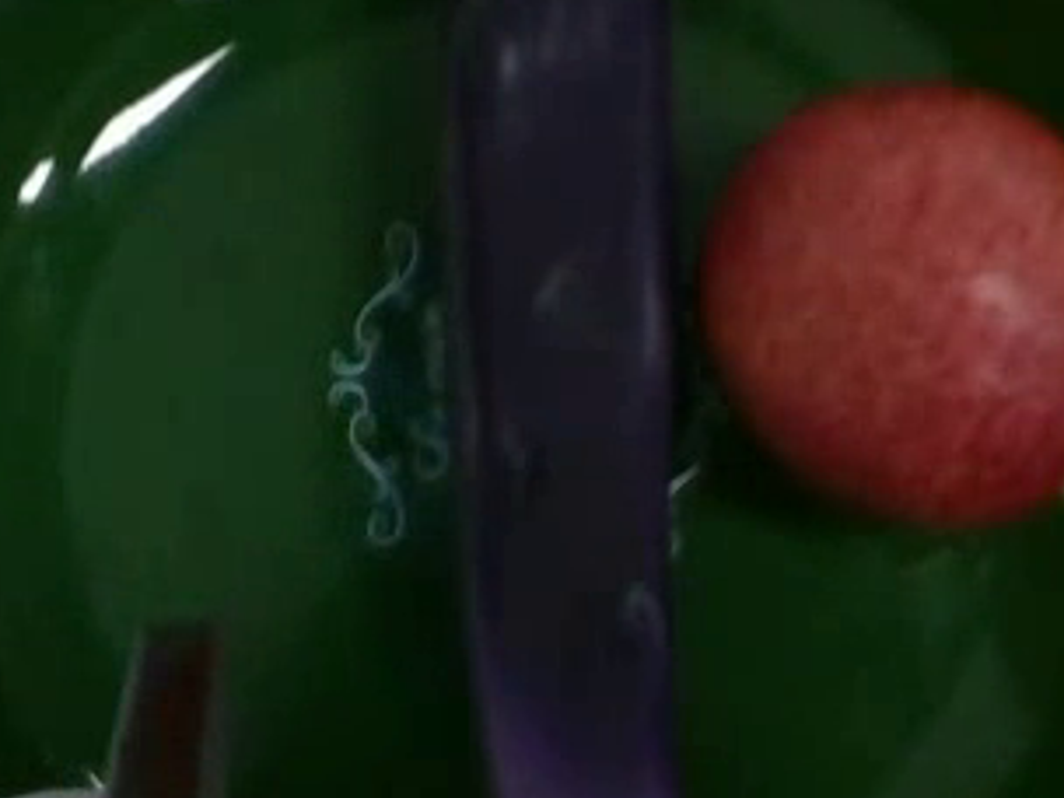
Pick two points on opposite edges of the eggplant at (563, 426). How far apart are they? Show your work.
Actual span ≈ 3.1 cm
Endpoints: (452, 431), (669, 423)
Span in pixels = √((669 - 452)² + (431 - 423)²) = 217 px
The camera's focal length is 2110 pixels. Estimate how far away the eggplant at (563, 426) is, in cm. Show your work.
Depth = focal length × actual span / span in pixels = 2110 × 3.1 / 217 = 30.1 cm
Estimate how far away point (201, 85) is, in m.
0.356
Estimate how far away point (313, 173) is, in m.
0.355
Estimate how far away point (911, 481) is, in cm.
30.6
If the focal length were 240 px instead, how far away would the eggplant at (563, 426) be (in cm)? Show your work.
Depth = focal length × actual span / span in pixels = 240 × 3.1 / 217 = 3.4 cm
